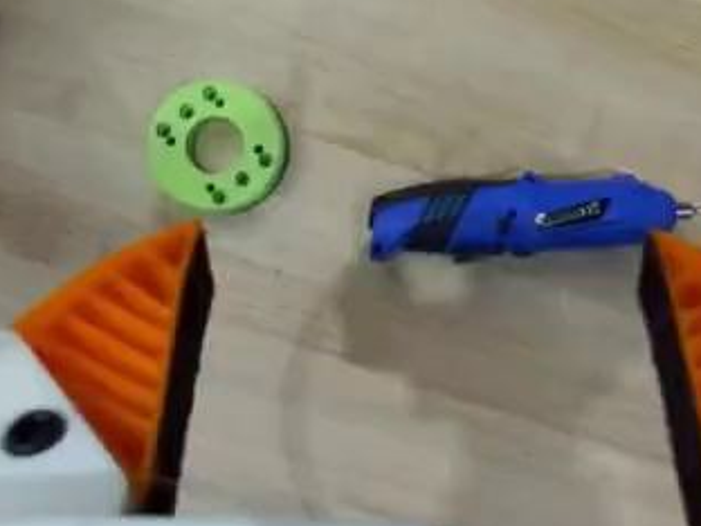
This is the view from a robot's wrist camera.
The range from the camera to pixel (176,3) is 56.2 cm.
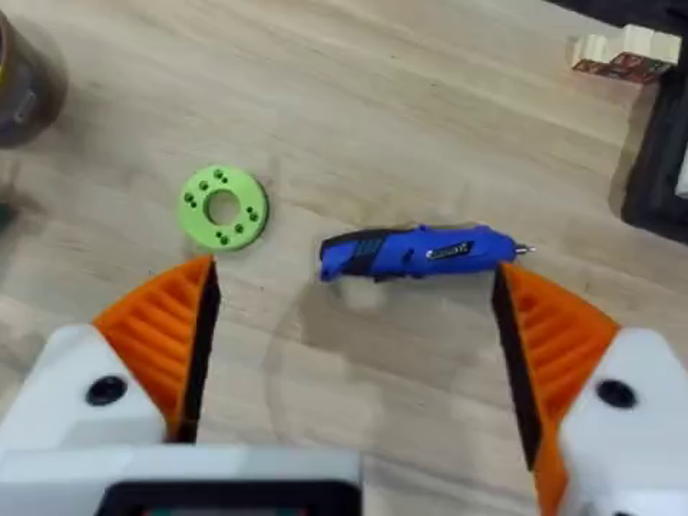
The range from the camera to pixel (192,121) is 55.9 cm.
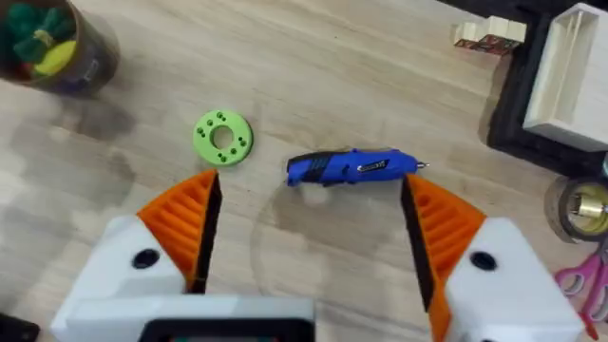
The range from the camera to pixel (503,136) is 53.4 cm.
